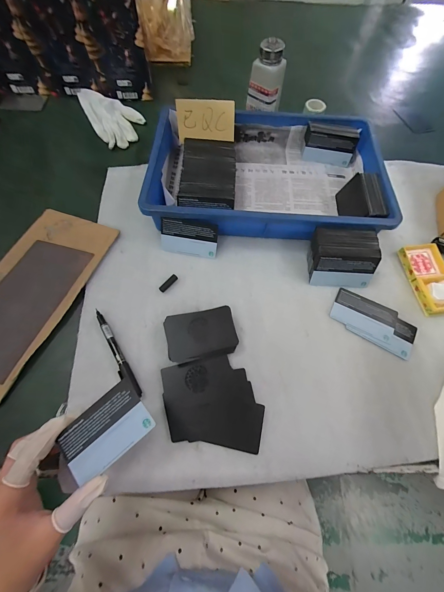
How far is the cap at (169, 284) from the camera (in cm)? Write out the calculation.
Opposite edges: (160, 291), (176, 275)
True span ≈ 3.3 cm
Span in the image = √((176 - 160)² + (291 - 275)²) = 23 px
Focal length ≈ 260 px
Distance = focal length × true span / span in the image = 260 × 3.3 / 23 = 37.3 cm
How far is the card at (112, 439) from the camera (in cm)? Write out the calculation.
Opposite edges: (66, 466), (142, 402)
True span ≈ 9.2 cm
Span in the image = √((142 - 66)² + (466 - 402)²) = 99 px
Distance = focal length × true span / span in the image = 260 × 9.2 / 99 = 24.2 cm
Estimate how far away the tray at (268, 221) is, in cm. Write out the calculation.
Opposite edges: (138, 196), (401, 210)
True span ≈ 44.1 cm
Span in the image = √((401 - 138)² + (210 - 196)²) = 263 px
Distance = focal length × true span / span in the image = 260 × 44.1 / 263 = 43.6 cm
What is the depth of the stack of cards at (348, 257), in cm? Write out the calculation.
Opposite edges: (307, 257), (381, 257)
True span ≈ 10.8 cm
Span in the image = 381 - 307 = 74 px
Distance = focal length × true span / span in the image = 260 × 10.8 / 74 = 37.9 cm
